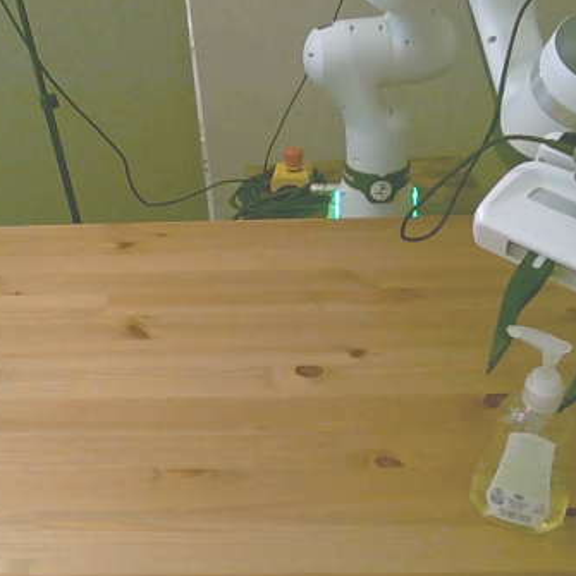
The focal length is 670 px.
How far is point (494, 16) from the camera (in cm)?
68.2
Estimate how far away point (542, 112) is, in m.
0.58
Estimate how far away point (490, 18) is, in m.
0.68
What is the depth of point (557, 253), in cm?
50.4
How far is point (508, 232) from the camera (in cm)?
52.3
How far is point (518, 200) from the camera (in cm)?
53.6
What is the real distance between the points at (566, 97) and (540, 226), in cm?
11.6
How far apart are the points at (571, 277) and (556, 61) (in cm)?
17.6
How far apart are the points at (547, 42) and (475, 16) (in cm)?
15.8
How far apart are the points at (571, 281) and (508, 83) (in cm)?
24.5
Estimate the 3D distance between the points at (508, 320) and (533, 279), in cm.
4.1
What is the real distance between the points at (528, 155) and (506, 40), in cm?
13.6
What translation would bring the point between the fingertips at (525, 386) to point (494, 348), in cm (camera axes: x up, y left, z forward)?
2.6, 1.9, 0.8
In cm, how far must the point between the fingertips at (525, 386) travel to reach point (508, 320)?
4.8
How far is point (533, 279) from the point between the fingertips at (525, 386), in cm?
8.3
